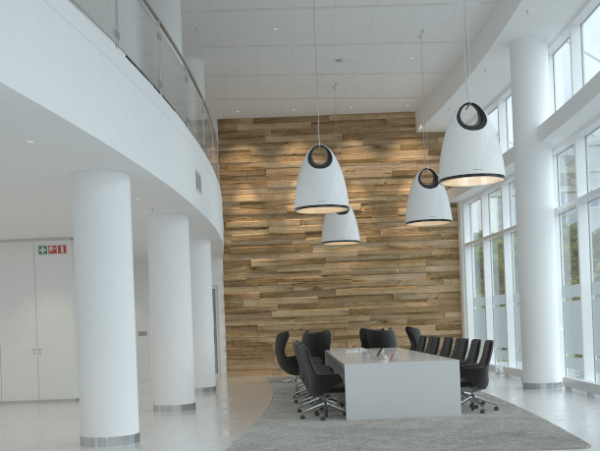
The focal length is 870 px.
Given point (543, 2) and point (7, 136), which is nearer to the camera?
point (7, 136)

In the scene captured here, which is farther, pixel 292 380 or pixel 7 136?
pixel 292 380

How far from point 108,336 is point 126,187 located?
173 centimetres

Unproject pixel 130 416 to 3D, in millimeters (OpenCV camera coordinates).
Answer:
(-1928, 2158, 9760)

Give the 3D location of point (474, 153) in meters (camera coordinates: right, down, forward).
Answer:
(2.24, -0.91, 11.26)

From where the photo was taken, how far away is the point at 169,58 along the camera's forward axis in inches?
472

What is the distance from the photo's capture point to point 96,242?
984cm

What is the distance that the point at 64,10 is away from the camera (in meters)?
7.78

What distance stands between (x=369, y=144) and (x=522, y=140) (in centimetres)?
786

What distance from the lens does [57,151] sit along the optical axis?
891 centimetres

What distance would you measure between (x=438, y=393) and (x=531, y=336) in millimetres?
4480

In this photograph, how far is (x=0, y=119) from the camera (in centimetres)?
754

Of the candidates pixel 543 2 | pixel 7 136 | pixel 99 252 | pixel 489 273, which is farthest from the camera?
pixel 489 273

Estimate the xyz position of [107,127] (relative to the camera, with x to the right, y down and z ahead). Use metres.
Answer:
(-1.88, -0.95, 8.72)

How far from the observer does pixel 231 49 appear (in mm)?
17497

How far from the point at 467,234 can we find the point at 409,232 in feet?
4.88

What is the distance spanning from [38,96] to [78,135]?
1.12 meters

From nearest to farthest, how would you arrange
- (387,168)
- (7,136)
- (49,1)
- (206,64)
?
(49,1), (7,136), (206,64), (387,168)

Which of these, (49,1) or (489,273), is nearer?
(49,1)

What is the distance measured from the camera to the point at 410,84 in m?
20.4

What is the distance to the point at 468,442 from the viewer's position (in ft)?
28.3

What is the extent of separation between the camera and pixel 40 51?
7212mm

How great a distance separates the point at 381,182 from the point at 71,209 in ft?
37.0
